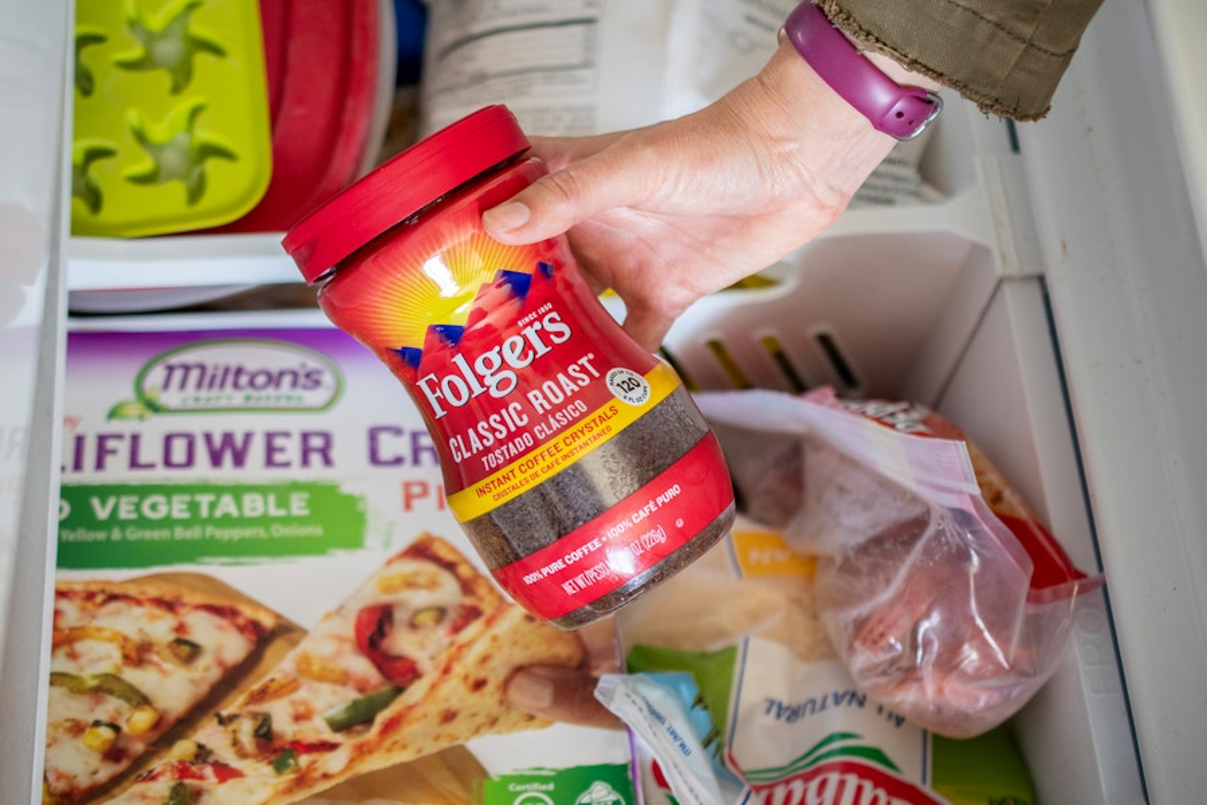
**Which of the red plastic lid near (403, 188) and the coffee jar near (521, 376) is the physically bigger object?**
The coffee jar.

**please estimate depth for the red plastic lid near (403, 188)**
About 55.8 cm.

**Straight-line distance, the coffee jar near (521, 376) to the red plastic lid near (403, 188)?**
About 7.6 cm.

**Could you figure out which of the coffee jar near (521, 376) and the frozen food package near (909, 550) is farther away?**
The frozen food package.

